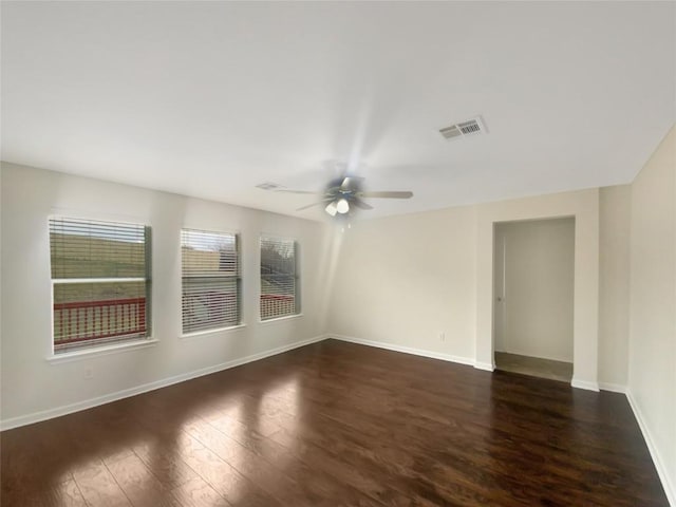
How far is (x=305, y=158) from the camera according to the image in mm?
2760

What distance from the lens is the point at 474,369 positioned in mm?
4508

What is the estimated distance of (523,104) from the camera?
1.82m

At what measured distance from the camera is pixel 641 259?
2992 mm

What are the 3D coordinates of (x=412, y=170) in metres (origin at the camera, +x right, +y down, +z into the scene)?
(0.79, -0.88, 3.08)

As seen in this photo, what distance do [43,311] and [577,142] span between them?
207 inches

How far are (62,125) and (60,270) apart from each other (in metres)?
1.81

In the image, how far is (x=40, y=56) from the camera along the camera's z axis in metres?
1.43

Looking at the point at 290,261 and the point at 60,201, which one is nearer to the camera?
the point at 60,201

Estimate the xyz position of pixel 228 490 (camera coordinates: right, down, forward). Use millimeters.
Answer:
(-780, 1693, 2072)

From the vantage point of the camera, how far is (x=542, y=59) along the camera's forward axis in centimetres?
142

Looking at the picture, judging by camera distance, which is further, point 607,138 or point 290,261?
point 290,261

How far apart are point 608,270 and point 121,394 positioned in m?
6.23

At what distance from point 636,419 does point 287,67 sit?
4530 mm

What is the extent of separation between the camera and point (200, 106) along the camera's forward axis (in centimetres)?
188

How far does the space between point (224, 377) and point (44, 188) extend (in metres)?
3.09

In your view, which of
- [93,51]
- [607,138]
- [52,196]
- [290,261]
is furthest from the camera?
[290,261]

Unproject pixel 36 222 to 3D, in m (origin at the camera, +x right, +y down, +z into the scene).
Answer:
(-3.09, -0.32, 2.98)

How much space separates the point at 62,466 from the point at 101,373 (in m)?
1.20

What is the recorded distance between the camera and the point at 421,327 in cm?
527

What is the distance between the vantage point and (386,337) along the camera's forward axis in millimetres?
5746

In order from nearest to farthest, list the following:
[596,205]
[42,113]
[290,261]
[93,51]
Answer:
[93,51] < [42,113] < [596,205] < [290,261]

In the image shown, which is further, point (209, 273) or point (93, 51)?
point (209, 273)
